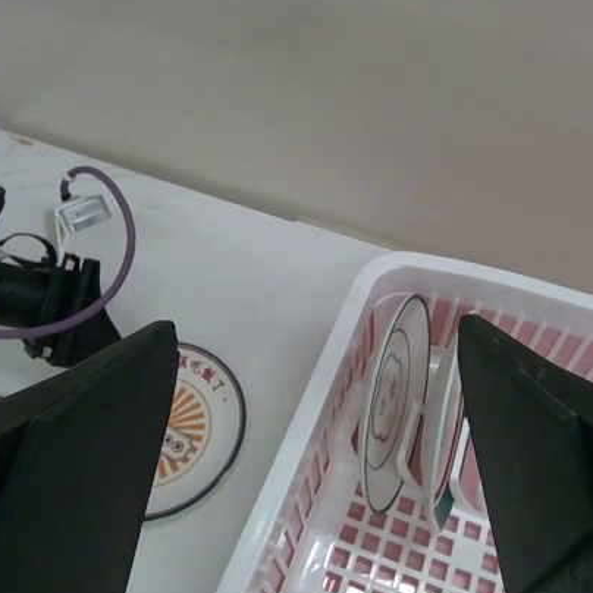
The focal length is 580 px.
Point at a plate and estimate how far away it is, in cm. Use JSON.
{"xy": [206, 427], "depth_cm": 56.2}
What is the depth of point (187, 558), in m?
0.490
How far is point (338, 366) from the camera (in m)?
0.443
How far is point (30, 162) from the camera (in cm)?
79.6
